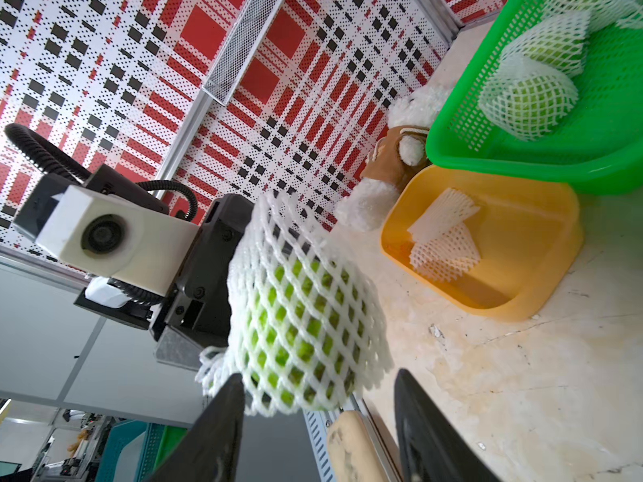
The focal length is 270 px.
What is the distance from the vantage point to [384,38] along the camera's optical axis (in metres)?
0.70

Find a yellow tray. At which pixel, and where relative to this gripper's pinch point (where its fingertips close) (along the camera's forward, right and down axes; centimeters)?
[546, 292], offset (19.4, 23.6, 0.0)

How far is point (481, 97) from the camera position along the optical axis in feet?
1.29

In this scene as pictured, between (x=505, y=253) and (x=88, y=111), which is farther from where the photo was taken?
(x=88, y=111)

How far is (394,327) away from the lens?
0.45 metres

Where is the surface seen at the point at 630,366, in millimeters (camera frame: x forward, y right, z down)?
(242, 266, 101)

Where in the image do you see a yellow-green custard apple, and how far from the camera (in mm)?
(293, 330), 115 mm

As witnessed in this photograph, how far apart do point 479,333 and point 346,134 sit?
57.6cm

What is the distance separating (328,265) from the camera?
0.12 m

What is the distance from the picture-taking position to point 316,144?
0.74 m

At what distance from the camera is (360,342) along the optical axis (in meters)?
0.12

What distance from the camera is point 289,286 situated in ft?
0.39

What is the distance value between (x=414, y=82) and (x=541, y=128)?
48.8 centimetres

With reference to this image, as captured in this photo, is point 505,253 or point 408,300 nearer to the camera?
point 505,253

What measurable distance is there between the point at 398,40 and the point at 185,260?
2.582ft

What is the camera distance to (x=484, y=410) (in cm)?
30.9

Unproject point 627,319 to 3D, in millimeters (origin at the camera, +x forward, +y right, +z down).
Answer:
(255, 277, 67)

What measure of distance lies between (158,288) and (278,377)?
10.2 centimetres

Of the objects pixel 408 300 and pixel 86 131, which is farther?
pixel 86 131
